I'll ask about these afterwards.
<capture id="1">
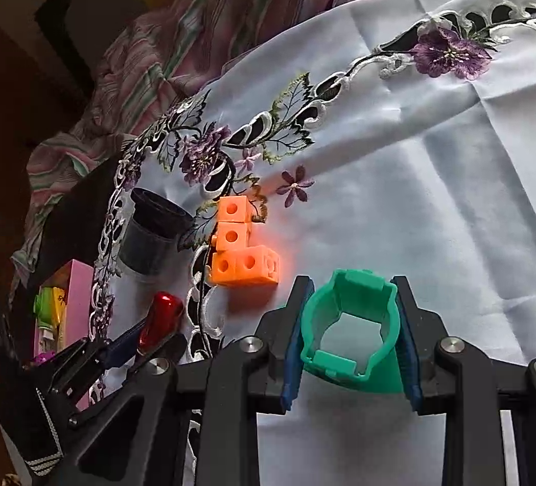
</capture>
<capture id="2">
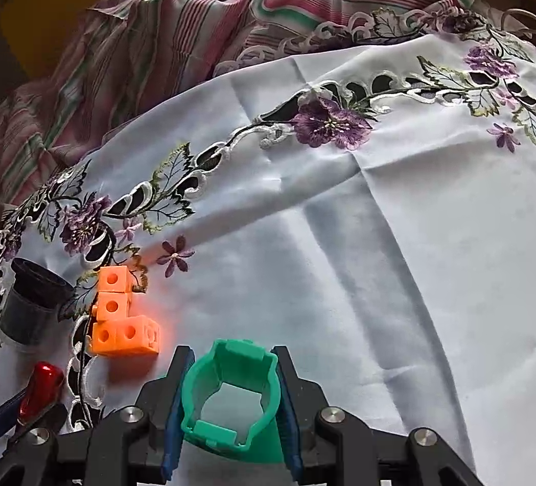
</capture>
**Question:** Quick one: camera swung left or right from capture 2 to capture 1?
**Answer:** Left.

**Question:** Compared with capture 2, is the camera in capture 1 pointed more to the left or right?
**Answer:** Left.

